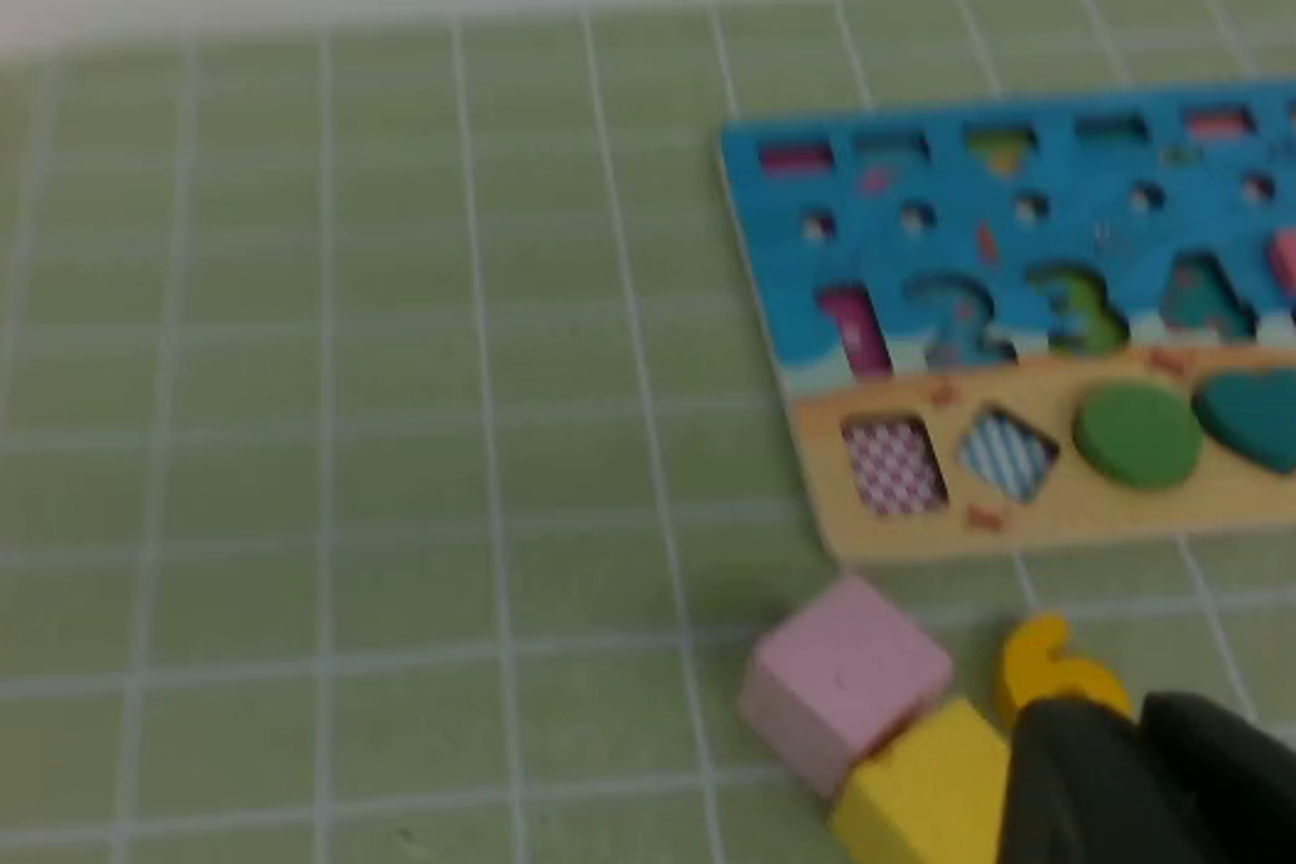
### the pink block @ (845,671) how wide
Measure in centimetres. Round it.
5 cm

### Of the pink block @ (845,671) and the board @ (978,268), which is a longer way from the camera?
The board

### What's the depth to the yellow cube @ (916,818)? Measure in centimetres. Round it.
35 cm

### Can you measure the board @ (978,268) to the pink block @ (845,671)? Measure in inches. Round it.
8 in

